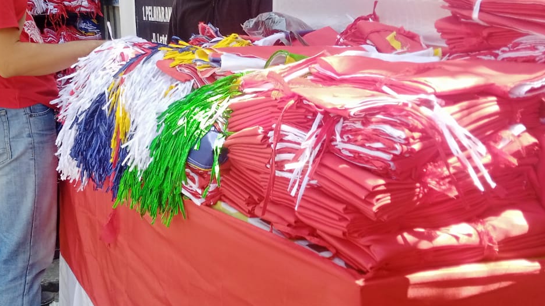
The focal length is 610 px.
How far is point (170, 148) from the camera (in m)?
1.26
